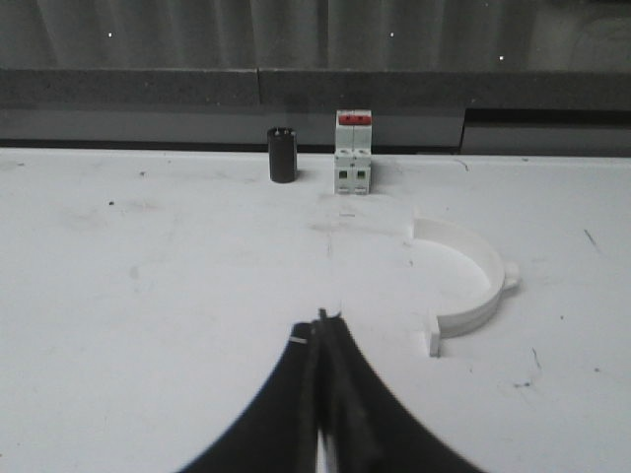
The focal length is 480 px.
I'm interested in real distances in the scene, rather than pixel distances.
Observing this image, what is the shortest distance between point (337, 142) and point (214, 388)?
0.269m

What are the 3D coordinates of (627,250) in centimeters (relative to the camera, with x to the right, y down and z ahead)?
(26.2, 2.1, 40.8)

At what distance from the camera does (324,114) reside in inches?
21.95

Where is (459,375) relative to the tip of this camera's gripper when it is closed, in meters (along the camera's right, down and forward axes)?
(0.089, 0.062, 0.187)

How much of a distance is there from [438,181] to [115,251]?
32.2cm

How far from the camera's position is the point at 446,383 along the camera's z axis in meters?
0.298

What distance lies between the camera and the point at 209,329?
1.112 feet

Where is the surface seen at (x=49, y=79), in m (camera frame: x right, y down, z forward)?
(-0.289, -0.161, 0.540)

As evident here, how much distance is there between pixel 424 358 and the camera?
0.316 meters

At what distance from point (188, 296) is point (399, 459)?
0.324 metres

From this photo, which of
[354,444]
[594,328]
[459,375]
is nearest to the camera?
[354,444]

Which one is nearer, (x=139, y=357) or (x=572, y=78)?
(x=139, y=357)

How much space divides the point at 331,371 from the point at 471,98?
483 mm

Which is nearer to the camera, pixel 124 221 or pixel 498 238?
pixel 498 238

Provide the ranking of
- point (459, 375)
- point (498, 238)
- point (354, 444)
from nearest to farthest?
point (354, 444) < point (459, 375) < point (498, 238)

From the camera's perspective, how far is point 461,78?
50.3 cm

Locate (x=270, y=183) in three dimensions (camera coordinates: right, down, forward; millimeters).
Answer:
(-44, -44, 513)

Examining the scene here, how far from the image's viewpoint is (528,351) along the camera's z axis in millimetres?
319

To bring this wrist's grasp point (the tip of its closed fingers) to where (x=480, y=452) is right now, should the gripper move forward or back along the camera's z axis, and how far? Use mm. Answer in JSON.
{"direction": "forward", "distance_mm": 145}

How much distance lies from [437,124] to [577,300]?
0.261 m

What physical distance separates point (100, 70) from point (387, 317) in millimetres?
410

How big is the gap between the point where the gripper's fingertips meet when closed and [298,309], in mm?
240

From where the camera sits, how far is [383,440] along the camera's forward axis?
67mm

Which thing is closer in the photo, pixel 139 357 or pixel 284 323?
pixel 139 357

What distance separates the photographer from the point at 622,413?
279mm

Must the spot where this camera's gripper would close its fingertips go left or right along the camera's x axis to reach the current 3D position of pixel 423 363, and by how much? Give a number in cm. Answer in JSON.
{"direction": "right", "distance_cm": 6.8}

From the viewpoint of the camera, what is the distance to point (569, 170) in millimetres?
525
